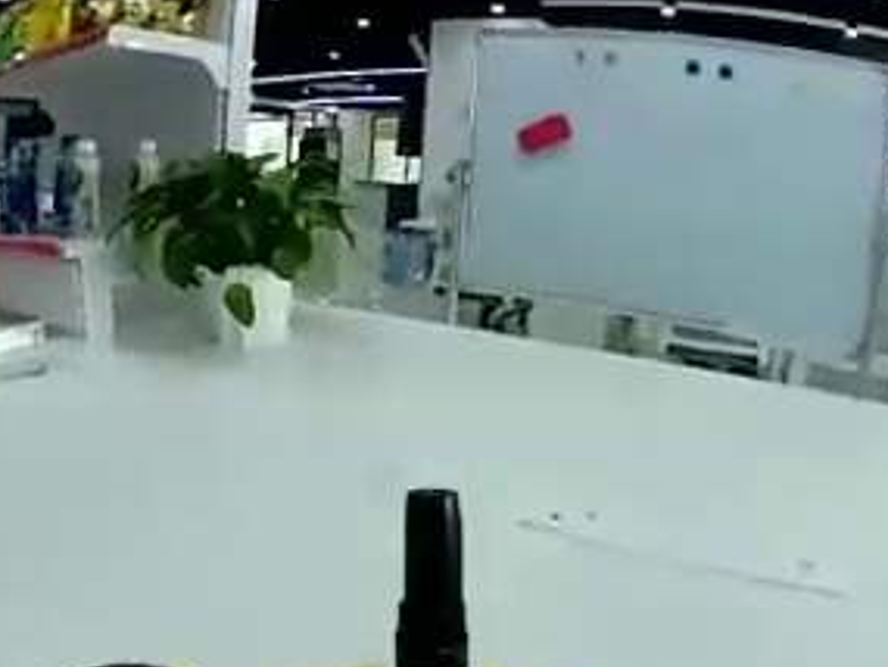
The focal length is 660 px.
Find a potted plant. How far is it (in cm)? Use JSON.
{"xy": [232, 225], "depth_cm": 88.6}
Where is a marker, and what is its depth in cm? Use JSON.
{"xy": [431, 640], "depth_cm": 10.8}
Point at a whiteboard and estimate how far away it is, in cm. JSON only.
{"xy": [715, 185], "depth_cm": 117.3}
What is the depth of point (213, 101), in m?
1.151
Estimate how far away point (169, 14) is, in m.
1.034
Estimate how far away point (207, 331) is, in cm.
107.8
